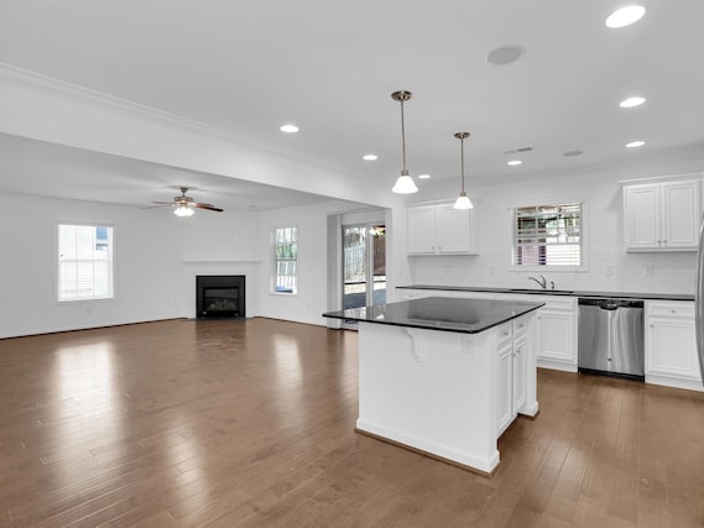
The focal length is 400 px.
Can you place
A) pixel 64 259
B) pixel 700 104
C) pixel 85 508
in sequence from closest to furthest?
pixel 85 508
pixel 700 104
pixel 64 259

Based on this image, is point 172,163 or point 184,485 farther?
point 172,163

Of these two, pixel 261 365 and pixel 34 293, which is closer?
pixel 261 365

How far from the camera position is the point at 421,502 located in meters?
2.21

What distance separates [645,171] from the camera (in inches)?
189

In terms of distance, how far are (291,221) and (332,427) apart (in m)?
6.18

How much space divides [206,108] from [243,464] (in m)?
2.74

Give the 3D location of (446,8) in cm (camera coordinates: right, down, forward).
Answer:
(48, -130, 200)

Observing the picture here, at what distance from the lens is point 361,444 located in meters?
2.92

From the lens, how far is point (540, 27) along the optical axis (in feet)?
7.07

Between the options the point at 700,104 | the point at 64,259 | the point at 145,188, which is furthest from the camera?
the point at 64,259

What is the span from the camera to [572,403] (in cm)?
368

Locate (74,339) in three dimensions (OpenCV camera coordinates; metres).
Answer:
(-4.71, 1.29, 6.94)

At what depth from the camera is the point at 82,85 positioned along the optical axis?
291cm

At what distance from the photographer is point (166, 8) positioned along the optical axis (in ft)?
6.71

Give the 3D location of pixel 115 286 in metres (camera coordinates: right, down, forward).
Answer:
(-4.79, 0.45, 8.25)

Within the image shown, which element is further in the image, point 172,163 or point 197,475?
point 172,163

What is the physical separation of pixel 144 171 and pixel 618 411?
5.80 metres

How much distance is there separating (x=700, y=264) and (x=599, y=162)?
4.02 m

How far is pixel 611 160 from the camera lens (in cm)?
484

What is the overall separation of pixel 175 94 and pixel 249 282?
6.75m

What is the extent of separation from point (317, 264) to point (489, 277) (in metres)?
3.56

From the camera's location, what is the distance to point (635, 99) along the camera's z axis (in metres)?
3.06
